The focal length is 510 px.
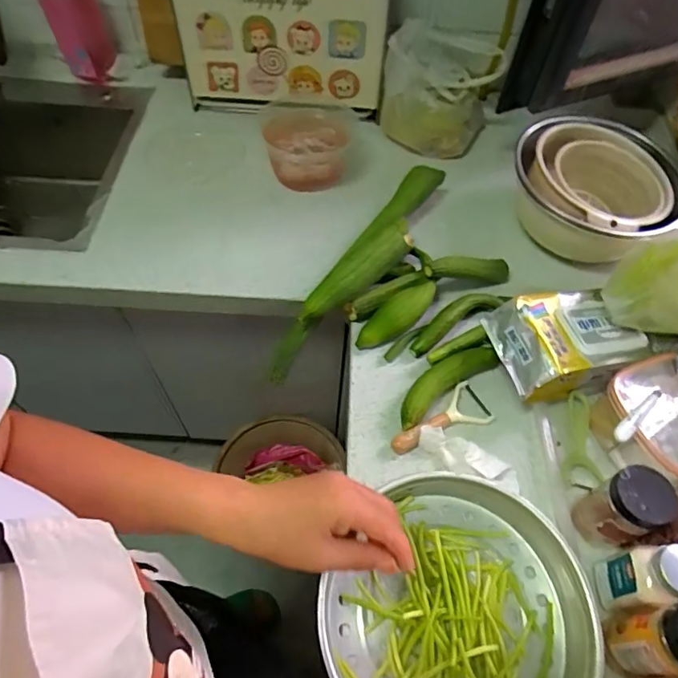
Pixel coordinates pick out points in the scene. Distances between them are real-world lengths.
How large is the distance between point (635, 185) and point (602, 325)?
0.872 ft

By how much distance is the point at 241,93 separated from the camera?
0.930m

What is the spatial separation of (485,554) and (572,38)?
682mm

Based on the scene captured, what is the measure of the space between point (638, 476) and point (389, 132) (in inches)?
27.66

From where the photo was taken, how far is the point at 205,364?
101.1 centimetres

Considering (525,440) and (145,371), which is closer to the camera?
(525,440)

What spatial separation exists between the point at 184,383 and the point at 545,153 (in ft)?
2.585

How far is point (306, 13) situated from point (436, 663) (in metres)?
0.882

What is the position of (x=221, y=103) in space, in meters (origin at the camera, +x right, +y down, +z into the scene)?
(-0.223, -0.446, 0.945)

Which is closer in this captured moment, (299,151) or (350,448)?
(350,448)

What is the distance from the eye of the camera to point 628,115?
3.304ft

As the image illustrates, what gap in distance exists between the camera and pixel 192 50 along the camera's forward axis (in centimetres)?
85.3

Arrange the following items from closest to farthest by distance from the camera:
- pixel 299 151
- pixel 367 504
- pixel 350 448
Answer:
pixel 367 504 → pixel 350 448 → pixel 299 151

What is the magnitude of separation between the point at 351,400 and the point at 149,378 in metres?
0.536

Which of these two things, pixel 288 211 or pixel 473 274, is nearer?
pixel 473 274

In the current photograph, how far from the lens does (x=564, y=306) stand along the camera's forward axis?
25.31 inches

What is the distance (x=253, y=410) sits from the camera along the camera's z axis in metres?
1.135

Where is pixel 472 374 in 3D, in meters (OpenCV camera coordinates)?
(0.180, 0.047, 0.684)

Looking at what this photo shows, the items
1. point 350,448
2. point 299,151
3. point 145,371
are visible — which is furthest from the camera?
point 145,371

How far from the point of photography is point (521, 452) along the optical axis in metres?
0.641

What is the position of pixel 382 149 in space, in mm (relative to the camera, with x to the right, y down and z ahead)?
(79, -345, 913)

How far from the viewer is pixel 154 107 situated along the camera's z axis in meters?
0.956

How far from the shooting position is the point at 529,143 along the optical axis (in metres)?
0.777
